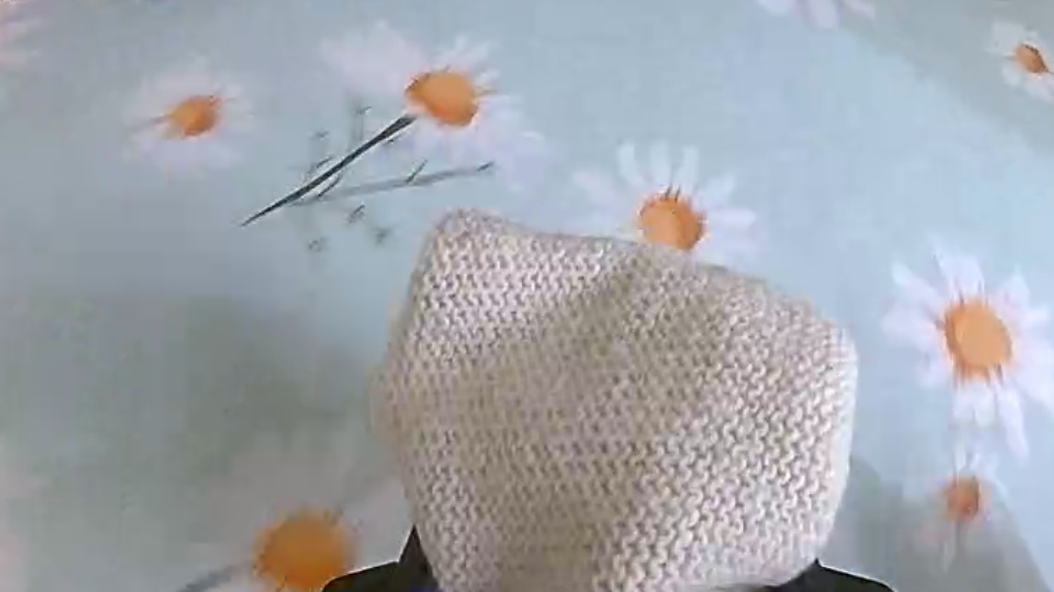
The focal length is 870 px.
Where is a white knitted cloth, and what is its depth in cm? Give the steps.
Pixel: (615, 433)
Opposite edges: (412, 516), (819, 547)
Apparent span = sqrt((819 - 412)^2 + (547 - 516)^2) = 408 px
True span: about 4.8 cm
Depth = focal length * true span / apparent span = 870 * 4.8 / 408 = 10.2 cm
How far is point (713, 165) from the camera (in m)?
0.259
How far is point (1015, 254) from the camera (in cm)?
27.4
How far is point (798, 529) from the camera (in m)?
0.092
